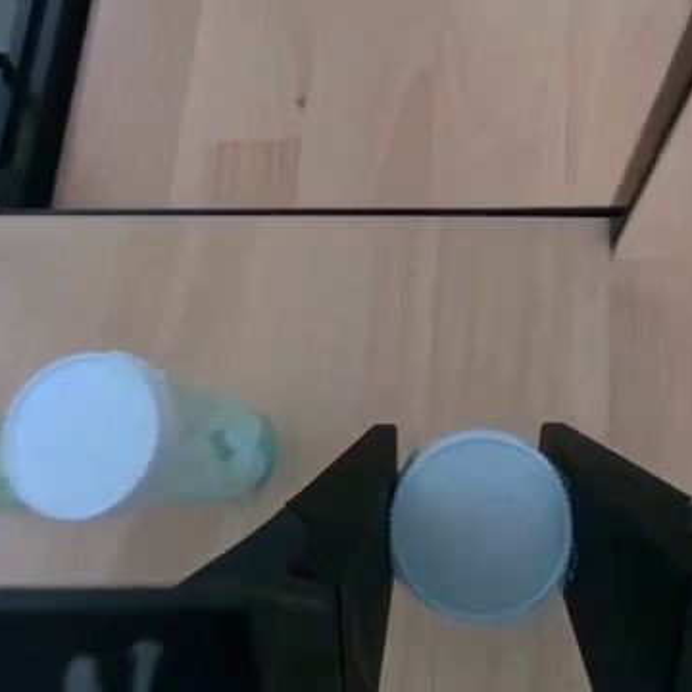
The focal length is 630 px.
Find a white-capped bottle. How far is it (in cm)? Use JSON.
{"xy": [481, 523], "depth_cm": 8.6}
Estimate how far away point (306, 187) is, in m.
0.222
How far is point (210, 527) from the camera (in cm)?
15.5
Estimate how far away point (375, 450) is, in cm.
9.2
